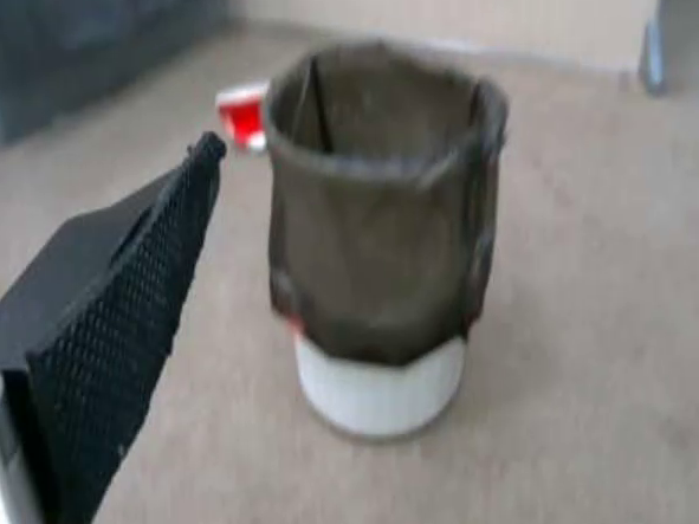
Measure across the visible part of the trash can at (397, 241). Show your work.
True span ≈ 22.4 cm
Endpoints: (270, 229), (493, 251)
Span in the image = sqrt((493 - 270)^2 + (251 - 229)^2) = 224 px
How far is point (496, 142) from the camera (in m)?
0.551
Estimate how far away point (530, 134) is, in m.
1.217
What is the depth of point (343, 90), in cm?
70.7
